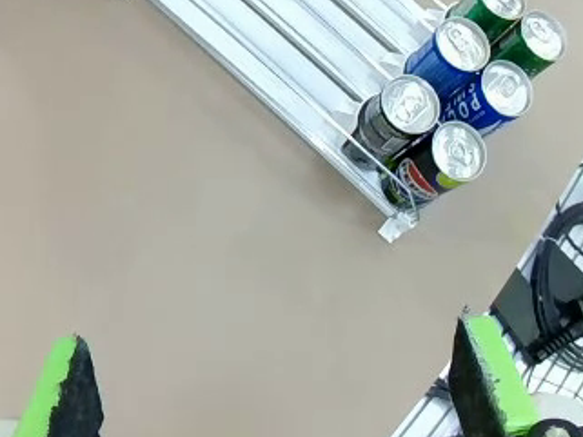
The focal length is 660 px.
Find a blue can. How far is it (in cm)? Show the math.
Location: (456, 49)
Opposite edges: (431, 39), (471, 76)
Span in pixels = sqrt((471 - 431)**2 + (76 - 39)**2) = 54 px
Real span ~ 4.6 cm
Distance from the camera = focal length * real span / span in pixels = 660 * 4.6 / 54 = 56.2 cm
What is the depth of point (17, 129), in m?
0.60
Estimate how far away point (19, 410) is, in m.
0.52
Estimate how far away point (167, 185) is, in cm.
60.4
